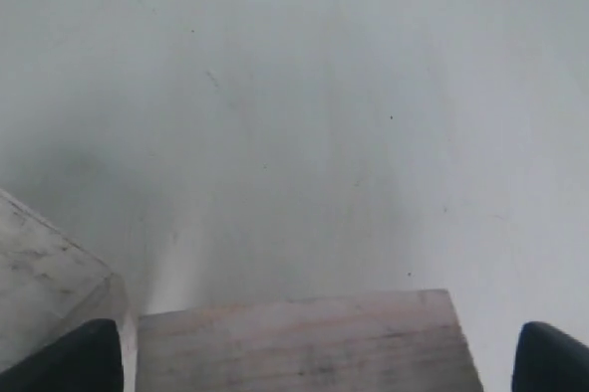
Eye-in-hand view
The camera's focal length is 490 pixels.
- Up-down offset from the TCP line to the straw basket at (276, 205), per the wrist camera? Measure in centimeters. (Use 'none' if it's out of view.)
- none
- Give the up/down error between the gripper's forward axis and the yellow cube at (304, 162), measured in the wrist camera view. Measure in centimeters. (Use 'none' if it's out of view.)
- none
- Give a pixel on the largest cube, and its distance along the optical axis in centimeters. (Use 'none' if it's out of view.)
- (304, 378), 11.2cm
